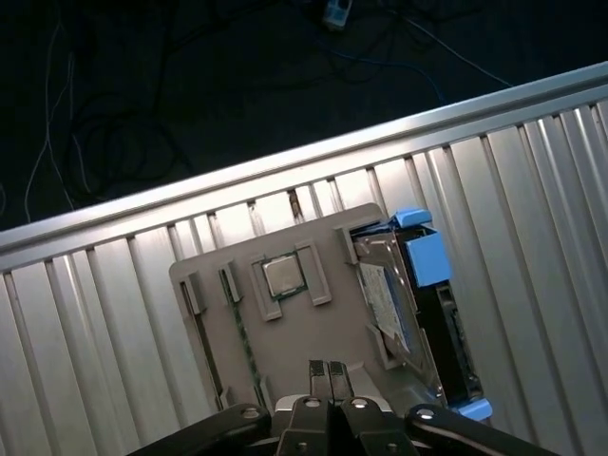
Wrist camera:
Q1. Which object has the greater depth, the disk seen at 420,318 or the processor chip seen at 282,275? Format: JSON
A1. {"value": "processor chip"}

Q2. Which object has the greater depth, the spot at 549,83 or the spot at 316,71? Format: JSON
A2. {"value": "spot at 316,71"}

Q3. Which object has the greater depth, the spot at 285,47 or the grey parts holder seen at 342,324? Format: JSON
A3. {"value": "spot at 285,47"}

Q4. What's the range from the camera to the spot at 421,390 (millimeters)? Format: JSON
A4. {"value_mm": 343}

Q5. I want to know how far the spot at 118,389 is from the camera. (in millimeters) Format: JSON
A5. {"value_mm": 350}

